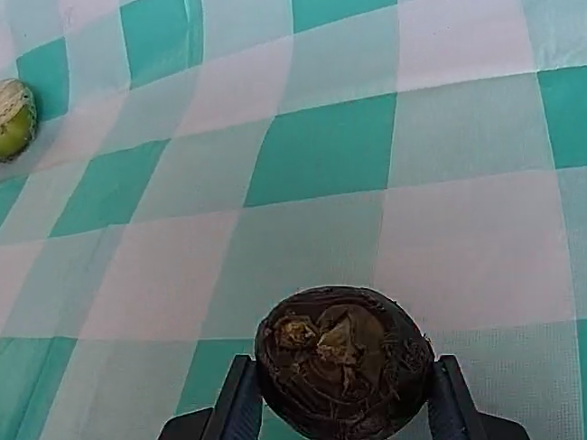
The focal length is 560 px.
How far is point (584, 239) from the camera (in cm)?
14.9
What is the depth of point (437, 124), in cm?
20.2
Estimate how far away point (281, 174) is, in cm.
21.1
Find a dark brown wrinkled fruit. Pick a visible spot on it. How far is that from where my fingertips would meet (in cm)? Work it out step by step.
Where the fingertips would meet: at (349, 389), depth ~ 12.9 cm
Dark brown wrinkled fruit: at (342, 360), depth ~ 10.8 cm
Ahead = object depth - fingertip depth = 10.8 - 12.9 = -2.1 cm
Right of the fingertips ~ -0.1 cm
Down from the fingertips ~ -1.2 cm
Distance = sqrt(ahead**2 + right**2 + down**2) = sqrt((-2.1)**2 + (-0.1)**2 + (-1.2)**2) = 2.4 cm
